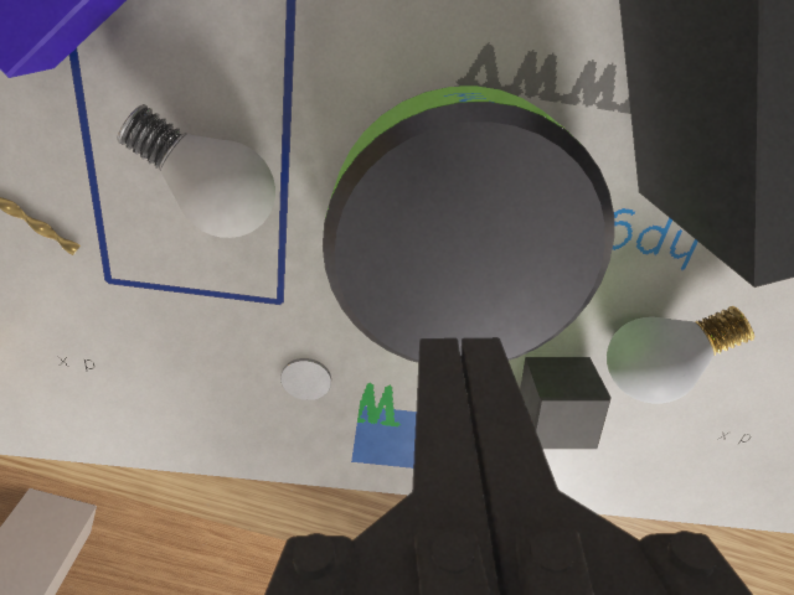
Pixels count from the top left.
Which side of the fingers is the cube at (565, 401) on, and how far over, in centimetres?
4.8 centimeters right
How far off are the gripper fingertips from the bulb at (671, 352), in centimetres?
about 11.1 centimeters
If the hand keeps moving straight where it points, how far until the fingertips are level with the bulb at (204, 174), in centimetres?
about 6.3 centimeters
